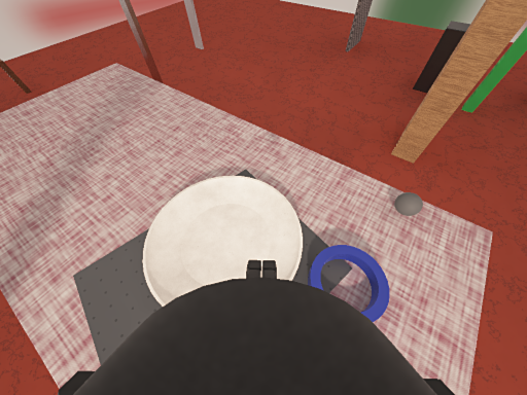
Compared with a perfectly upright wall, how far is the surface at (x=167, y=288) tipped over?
62 deg
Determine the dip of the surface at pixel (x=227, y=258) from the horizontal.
0 deg
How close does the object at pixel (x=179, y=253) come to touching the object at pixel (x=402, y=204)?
0.171 m
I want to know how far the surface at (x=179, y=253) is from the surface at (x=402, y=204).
0.369 m
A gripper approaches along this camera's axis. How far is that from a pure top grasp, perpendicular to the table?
35 deg
